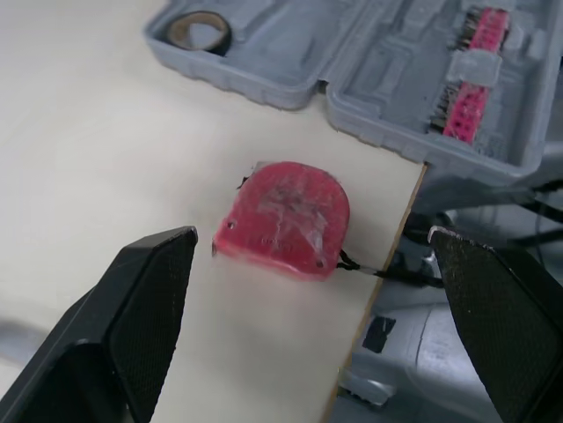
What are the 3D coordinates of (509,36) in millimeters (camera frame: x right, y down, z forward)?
(154, -118, 233)

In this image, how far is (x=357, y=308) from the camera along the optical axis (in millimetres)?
168

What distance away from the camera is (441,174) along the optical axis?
19.8 cm

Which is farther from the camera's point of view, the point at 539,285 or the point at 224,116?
the point at 224,116

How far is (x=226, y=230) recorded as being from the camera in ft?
0.546

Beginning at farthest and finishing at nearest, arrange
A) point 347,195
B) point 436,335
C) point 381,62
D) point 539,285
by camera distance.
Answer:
point 436,335
point 381,62
point 347,195
point 539,285

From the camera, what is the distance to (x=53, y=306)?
0.164 metres

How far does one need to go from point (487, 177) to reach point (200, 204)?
15.6cm

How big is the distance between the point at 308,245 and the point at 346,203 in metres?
0.030

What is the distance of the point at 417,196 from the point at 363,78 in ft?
0.265

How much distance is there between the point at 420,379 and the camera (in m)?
0.307

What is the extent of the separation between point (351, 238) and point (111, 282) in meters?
0.138

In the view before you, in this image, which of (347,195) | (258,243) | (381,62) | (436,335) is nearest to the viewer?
(258,243)

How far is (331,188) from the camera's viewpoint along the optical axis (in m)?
0.177

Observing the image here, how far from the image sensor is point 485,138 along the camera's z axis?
208 mm

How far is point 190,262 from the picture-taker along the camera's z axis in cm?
9.8

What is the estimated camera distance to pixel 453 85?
215 mm

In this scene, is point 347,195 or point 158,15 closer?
point 347,195

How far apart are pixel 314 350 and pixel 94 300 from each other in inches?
4.70

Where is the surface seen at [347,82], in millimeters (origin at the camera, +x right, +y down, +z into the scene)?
(38, -76, 205)

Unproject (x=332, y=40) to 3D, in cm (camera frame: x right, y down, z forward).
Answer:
(3.3, -11.2, 22.7)

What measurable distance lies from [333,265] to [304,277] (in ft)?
0.047
